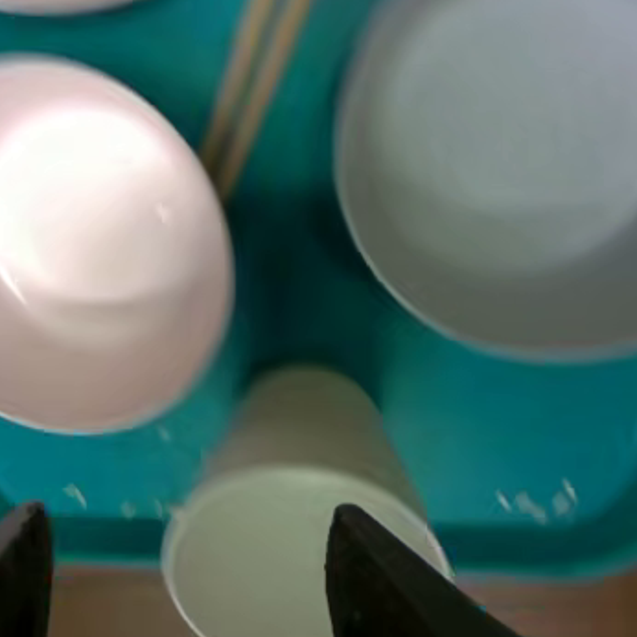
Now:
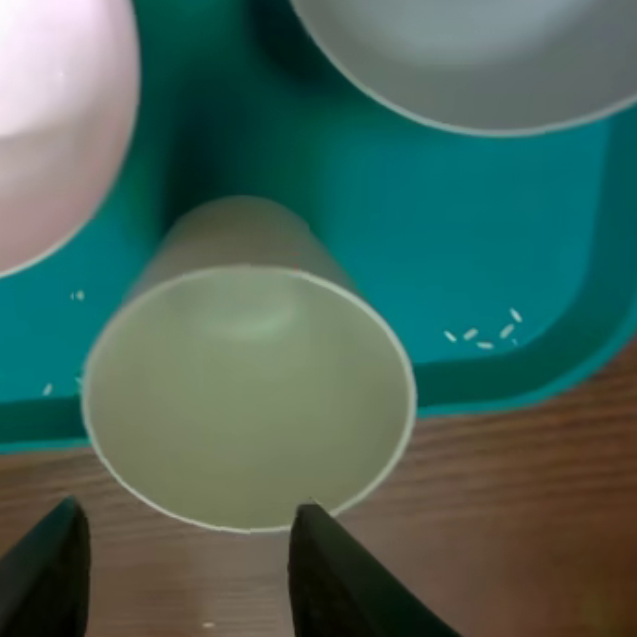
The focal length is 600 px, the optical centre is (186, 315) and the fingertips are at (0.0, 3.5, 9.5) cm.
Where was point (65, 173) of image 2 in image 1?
[163, 341]
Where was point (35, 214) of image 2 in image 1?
[137, 376]
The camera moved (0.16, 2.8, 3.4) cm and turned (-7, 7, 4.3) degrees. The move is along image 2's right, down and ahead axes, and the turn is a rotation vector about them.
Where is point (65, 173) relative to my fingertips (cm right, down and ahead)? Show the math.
Match in image 1: (163, 341)
Lens distortion: small
Without the rotation = (163, 341) rotated by (7, -7, -4.3) degrees = (88, 272)
Shift in y = 272 - 173 = 99 px
Pixels from centre = 272 - 315 = -43 px
Depth = (focal length × move down - pixels from centre × move ahead) / shift = (600 × 2.8 - (-43) × 3.4) / 99 = (1680 - (-146.2)) / 99 = 1826.2 / 99 = 18.4 cm
Right of the camera = (x - centre x) × depth / focal length = (65 - 186) × 18.4 / 600 = -3.7 cm
Down from the camera = (y - centre y) × depth / focal length = (173 - 315) × 18.4 / 600 = -4.4 cm
Offset = (right, down, depth) - fingertips = (-3.7, -4.4, 18.4) - (0.0, 3.5, 9.5) = (-3.7, -7.9, 8.9) cm
Between the fingers? no
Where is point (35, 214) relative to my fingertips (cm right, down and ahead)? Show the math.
Match in image 1: (137, 376)
Lens distortion: small
Without the rotation = (137, 376) rotated by (7, -7, -4.3) degrees = (65, 309)
Shift in y = 309 - 214 = 95 px
Pixels from centre = 309 - 315 = -6 px
Depth = (focal length × move down - pixels from centre × move ahead) / shift = (600 × 2.8 - (-6) × 3.4) / 95 = (1680 - (-20.4)) / 95 = 1700.4 / 95 = 17.9 cm
Right of the camera = (x - centre x) × depth / focal length = (35 - 186) × 17.9 / 600 = -4.5 cm
Down from the camera = (y - centre y) × depth / focal length = (214 - 315) × 17.9 / 600 = -3.0 cm
Offset = (right, down, depth) - fingertips = (-4.5, -3.0, 17.9) - (0.0, 3.5, 9.5) = (-4.5, -6.5, 8.4) cm
Between the fingers? no
